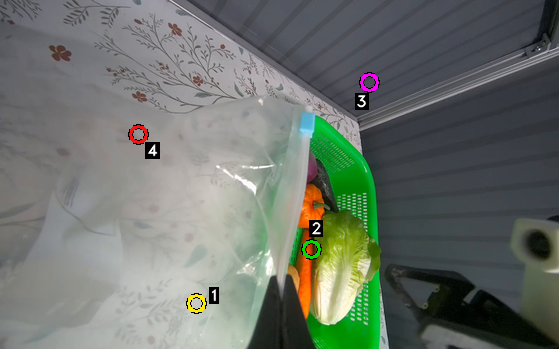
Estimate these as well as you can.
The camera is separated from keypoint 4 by 24.3 cm.
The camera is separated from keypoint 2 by 36.9 cm.
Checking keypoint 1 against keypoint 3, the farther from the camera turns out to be keypoint 3.
